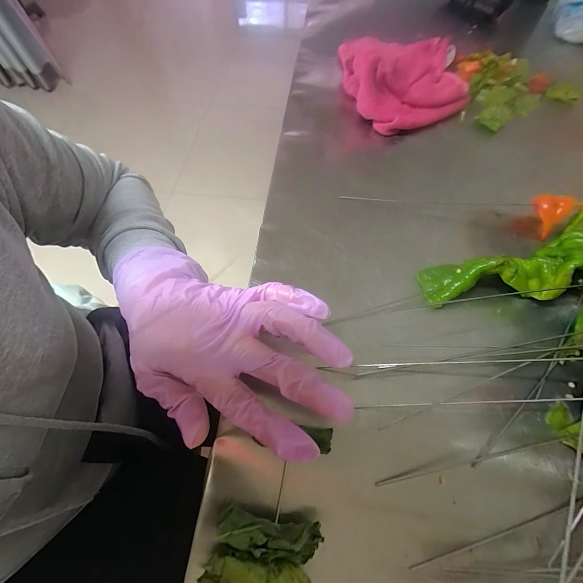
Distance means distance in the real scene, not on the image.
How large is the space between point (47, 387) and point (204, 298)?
131 millimetres

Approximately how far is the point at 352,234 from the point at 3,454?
0.30 meters

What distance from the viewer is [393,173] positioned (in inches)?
11.39

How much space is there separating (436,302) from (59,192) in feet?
1.07

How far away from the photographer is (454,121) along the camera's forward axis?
1.068ft

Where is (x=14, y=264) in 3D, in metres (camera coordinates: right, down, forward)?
(-0.180, -0.018, 0.176)

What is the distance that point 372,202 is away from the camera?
0.902 ft

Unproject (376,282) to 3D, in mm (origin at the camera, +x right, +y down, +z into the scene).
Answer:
(74, -8, 235)

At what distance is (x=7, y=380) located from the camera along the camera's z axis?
0.17 meters

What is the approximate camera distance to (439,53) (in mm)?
365

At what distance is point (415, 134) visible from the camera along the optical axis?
318mm

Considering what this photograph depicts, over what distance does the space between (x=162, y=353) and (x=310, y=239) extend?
0.16 m

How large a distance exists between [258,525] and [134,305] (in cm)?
14.8

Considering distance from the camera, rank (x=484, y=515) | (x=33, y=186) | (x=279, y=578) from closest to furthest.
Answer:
(x=279, y=578), (x=484, y=515), (x=33, y=186)

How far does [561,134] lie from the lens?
0.32 metres

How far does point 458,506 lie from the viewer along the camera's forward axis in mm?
159

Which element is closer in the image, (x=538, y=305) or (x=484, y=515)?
(x=484, y=515)

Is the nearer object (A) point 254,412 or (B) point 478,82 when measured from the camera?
(A) point 254,412

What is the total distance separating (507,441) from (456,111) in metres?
0.36

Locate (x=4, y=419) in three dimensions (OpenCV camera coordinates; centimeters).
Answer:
(-17.6, 7.8, 16.6)

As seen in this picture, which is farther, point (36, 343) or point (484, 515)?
point (36, 343)

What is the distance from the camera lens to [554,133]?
1.032 ft

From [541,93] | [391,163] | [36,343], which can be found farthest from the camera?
[541,93]
